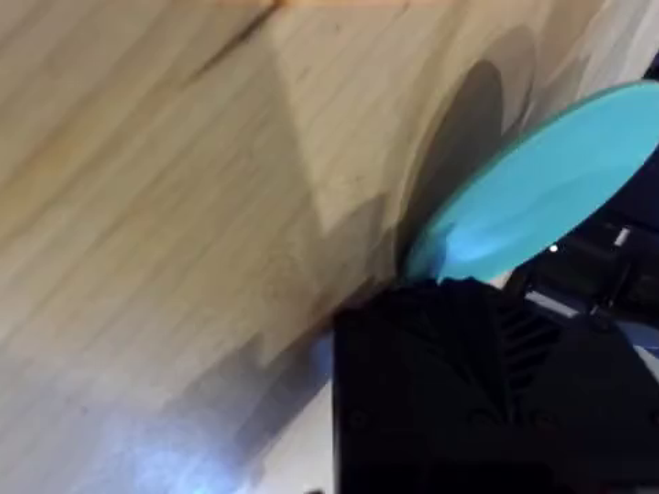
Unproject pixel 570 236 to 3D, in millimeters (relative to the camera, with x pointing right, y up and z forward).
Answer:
(221, 9, 463)

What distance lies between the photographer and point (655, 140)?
0.614 feet

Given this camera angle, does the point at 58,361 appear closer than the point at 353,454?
Yes

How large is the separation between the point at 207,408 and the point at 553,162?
5.41 inches

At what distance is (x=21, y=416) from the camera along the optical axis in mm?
71

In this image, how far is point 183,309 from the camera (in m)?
0.091

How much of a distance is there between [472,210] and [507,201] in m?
0.014

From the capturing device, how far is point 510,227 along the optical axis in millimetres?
195

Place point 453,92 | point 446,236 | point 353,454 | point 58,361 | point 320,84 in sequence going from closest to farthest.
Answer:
point 58,361
point 320,84
point 353,454
point 453,92
point 446,236

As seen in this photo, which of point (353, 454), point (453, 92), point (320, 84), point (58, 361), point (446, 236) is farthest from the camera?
point (446, 236)

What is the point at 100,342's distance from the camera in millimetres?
78

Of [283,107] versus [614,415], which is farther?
[614,415]

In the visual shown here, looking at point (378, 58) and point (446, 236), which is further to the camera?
point (446, 236)

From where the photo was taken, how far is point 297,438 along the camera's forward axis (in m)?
0.174

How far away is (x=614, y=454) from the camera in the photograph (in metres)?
0.105

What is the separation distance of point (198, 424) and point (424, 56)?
0.342 ft

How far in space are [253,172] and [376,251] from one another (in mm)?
75

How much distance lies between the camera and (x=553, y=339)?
0.153 meters

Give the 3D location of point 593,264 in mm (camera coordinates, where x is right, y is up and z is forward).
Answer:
(235, -15, 448)

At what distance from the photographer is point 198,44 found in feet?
0.225

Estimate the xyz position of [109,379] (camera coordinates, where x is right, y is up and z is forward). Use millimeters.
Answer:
(-37, -22, 83)

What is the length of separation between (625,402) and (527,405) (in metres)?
0.026
